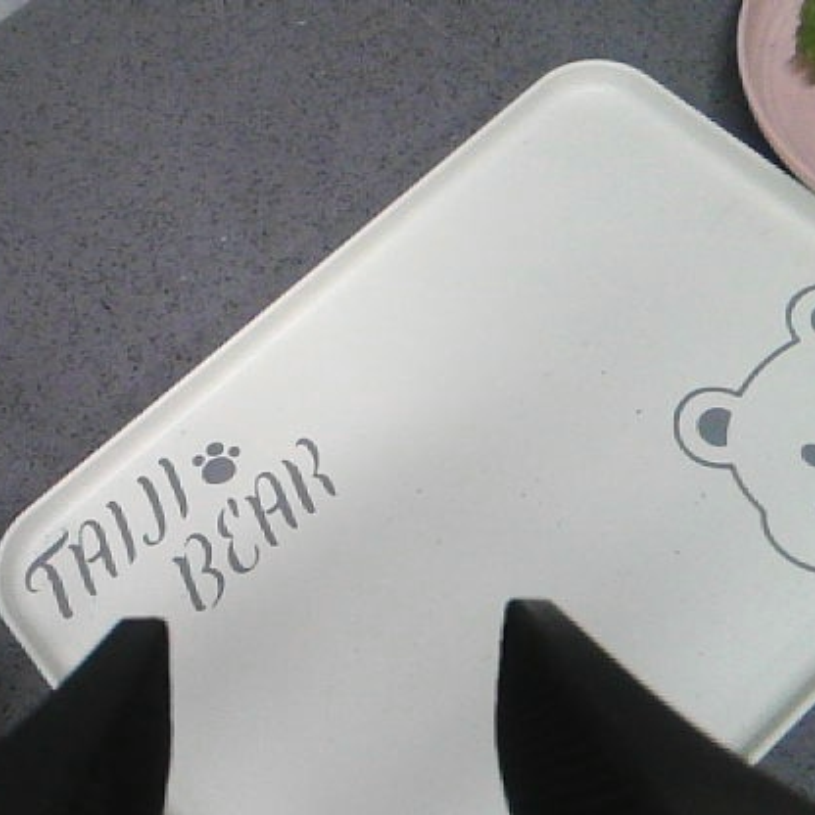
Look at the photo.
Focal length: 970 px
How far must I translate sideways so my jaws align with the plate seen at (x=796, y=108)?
I'd say 21.6 centimetres to the right.

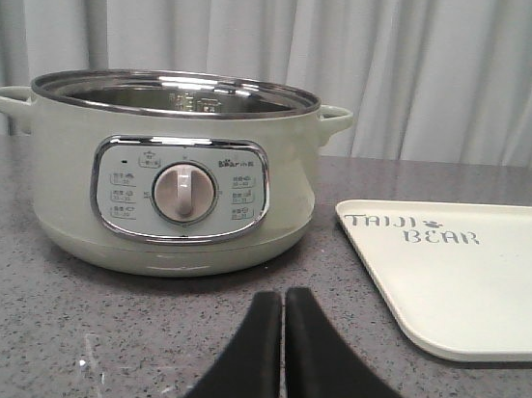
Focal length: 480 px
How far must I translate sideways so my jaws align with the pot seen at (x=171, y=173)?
I'd say 6.6 centimetres to the left.

